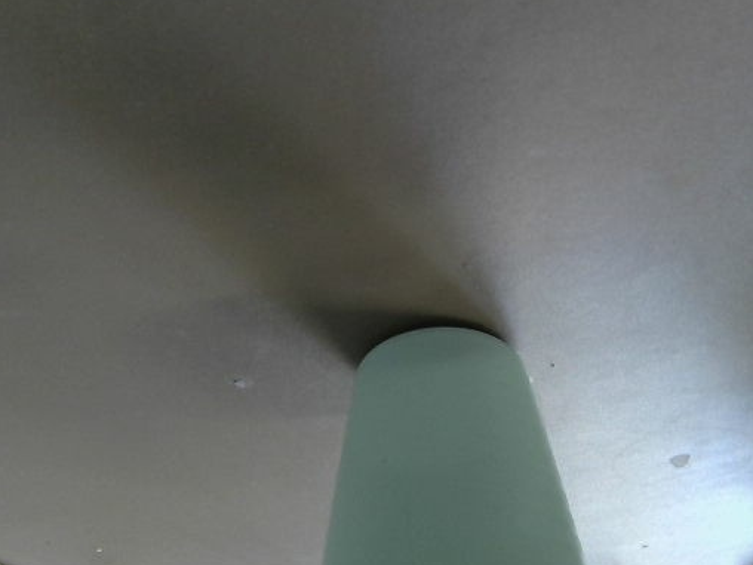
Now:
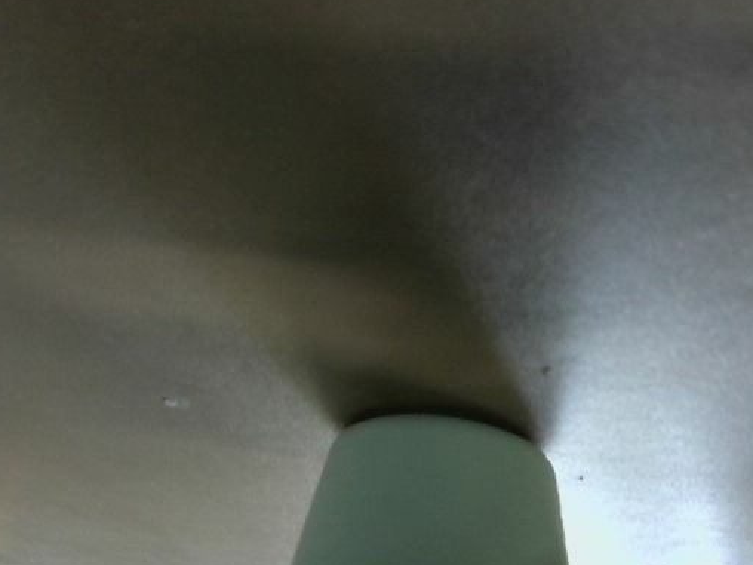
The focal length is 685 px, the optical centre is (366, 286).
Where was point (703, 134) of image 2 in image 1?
[444, 69]
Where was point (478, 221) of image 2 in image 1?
[361, 162]
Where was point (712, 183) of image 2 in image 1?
[469, 95]
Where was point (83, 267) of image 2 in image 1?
[153, 274]
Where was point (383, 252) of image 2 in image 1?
[320, 203]
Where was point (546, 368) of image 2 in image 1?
[463, 263]
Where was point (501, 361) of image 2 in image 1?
[434, 266]
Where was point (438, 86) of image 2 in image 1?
[298, 87]
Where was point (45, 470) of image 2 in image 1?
[172, 495]
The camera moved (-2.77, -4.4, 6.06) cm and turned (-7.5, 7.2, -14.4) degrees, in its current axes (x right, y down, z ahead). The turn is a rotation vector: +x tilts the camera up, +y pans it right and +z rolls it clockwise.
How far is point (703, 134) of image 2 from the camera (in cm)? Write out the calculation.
In image 1: (444, 69)
Lens distortion: small
With the camera's turn undone = (444, 69) rotated by (7.5, -7.2, 14.4) degrees = (425, -14)
Disparity in x = 425 − 703 = -278 px
Pixels from centre = 425 − 366 = 59 px
Depth = (focal length × move right − pixels from centre × move ahead) / disparity = (685 × (-2.77) − 59 × 6.06) / (-278) = (-1897.45 − 357.54) / (-278) = -2254.99 / (-278) = 8.1 cm
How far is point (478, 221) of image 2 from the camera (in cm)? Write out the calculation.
In image 1: (361, 162)
Lens distortion: small
With the camera's turn undone = (361, 162) rotated by (7.5, -7.2, 14.4) degrees = (318, 58)
Disparity in y = 58 − 221 = -163 px
Pixels from centre = 58 − 286 = -228 px
Depth = (focal length × move down − pixels from centre × move ahead) / disparity = (685 × (-4.4) − (-228) × 6.06) / (-163) = (-3014 − (-1381.68)) / (-163) = -1632.32 / (-163) = 10.0 cm
